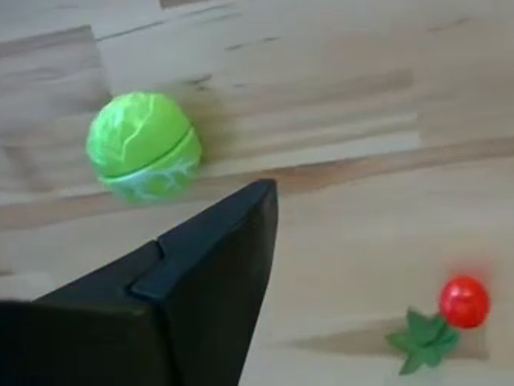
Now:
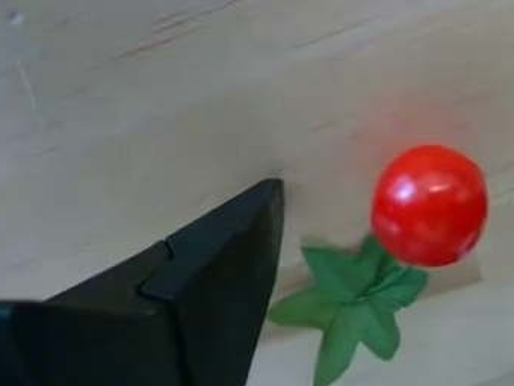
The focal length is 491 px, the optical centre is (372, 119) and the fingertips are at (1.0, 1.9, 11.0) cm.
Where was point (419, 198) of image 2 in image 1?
[460, 295]
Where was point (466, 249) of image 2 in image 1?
[479, 322]
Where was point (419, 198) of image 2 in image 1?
[460, 295]
